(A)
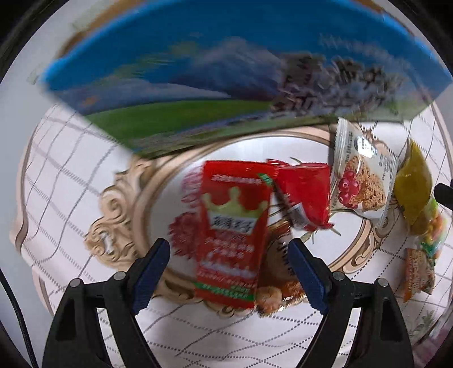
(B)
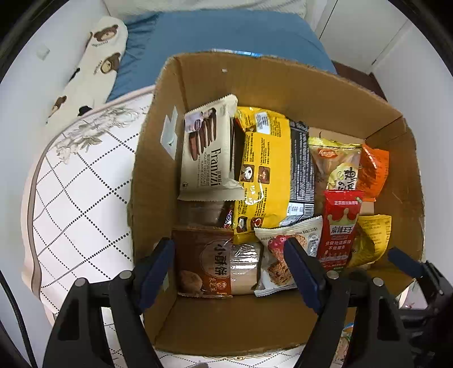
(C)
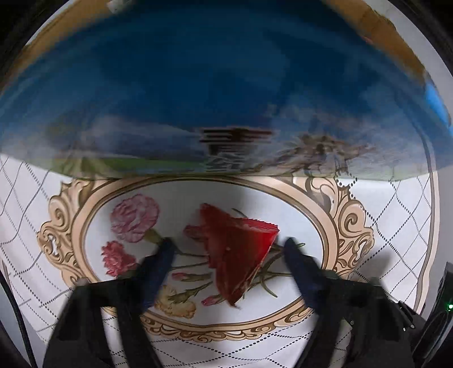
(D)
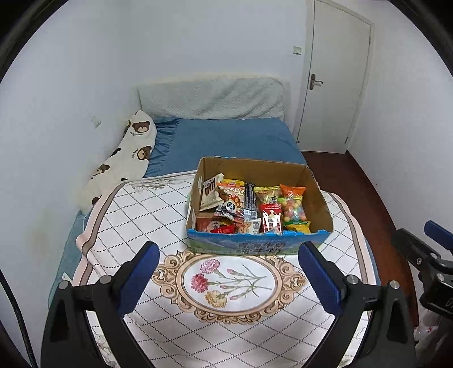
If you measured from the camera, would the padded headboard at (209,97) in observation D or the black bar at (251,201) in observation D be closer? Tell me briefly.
The black bar is nearer the lens.

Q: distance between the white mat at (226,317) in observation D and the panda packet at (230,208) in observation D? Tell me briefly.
Roughly 26.6 cm.

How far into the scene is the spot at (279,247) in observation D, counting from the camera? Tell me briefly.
That's 37.4 cm.

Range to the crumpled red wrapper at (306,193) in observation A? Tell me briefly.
It's 11.9 cm away.

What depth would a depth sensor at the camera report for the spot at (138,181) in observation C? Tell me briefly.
Looks like 12.5 cm.

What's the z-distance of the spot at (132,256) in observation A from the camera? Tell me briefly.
Looks like 15.6 cm.

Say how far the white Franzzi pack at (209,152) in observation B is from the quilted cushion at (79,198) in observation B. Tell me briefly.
My estimate is 19.3 cm.

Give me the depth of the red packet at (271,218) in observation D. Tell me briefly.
The depth is 44.2 cm.

